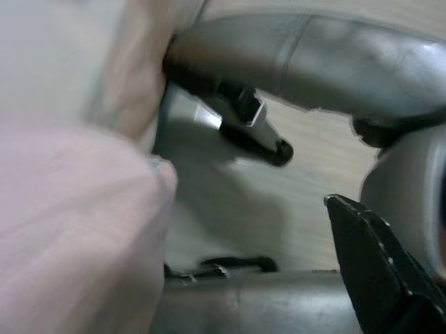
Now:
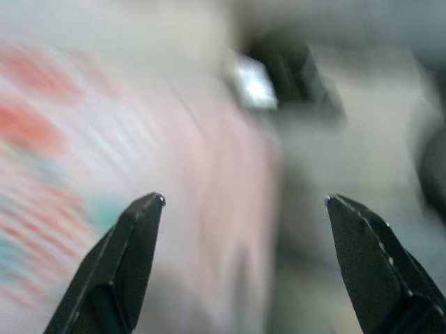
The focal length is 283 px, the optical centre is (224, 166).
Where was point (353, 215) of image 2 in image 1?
on the gripper
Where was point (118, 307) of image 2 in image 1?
on the gripper
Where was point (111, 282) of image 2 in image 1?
on the gripper
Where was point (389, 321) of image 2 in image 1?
on the gripper
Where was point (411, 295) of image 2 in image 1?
on the gripper
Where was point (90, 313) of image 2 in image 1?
on the gripper
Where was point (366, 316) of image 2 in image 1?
on the gripper
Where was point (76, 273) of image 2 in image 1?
on the gripper
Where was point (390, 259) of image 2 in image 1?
on the gripper
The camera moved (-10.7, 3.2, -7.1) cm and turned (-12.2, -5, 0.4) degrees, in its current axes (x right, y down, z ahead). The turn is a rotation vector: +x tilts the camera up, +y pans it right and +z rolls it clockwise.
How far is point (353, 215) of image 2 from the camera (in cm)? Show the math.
Same point in image 1: it moves with the camera, so can't triangulate
Depth by eye ~ 9.3 cm
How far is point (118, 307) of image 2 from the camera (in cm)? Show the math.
Same point in image 1: it moves with the camera, so can't triangulate
Depth by eye ~ 7.2 cm
